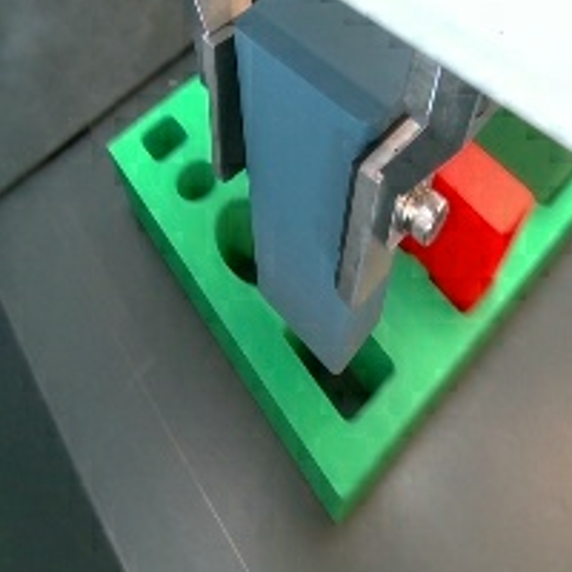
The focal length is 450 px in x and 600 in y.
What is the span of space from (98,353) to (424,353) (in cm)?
20.6

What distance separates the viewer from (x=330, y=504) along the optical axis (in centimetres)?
23.0

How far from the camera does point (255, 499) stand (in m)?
0.252

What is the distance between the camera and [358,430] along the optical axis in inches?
8.49

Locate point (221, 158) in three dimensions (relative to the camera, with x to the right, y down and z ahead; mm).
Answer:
(-23, -34, 158)

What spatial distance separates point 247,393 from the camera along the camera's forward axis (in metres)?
0.278

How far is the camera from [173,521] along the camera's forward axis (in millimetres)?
248

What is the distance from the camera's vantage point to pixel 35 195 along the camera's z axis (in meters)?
0.353

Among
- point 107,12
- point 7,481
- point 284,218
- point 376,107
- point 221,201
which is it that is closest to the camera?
point 376,107

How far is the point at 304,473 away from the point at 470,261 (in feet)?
0.394

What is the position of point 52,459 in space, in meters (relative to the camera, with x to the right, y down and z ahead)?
(-0.135, 0.075, 0.250)

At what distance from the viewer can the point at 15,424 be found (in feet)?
0.789

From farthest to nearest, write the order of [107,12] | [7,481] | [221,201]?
[107,12] > [221,201] > [7,481]

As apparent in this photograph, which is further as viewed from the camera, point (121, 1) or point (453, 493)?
point (121, 1)

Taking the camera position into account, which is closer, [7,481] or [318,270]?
[318,270]

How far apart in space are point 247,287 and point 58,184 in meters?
0.205

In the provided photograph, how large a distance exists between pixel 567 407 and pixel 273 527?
0.179 meters

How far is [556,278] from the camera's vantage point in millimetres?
301

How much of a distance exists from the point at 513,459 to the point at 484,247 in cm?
10.6

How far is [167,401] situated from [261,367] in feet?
0.267

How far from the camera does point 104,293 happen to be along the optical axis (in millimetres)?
313

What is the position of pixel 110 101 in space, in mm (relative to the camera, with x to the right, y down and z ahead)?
(-152, -120, 383)
